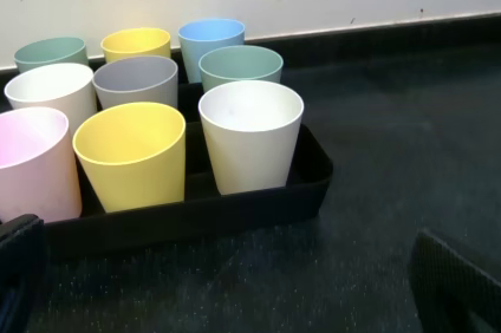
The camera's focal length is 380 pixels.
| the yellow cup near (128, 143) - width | 2.5 in. |
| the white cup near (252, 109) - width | 2.5 in. |
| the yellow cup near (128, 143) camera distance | 11.3 in. |
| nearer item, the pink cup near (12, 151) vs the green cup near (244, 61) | The pink cup. |
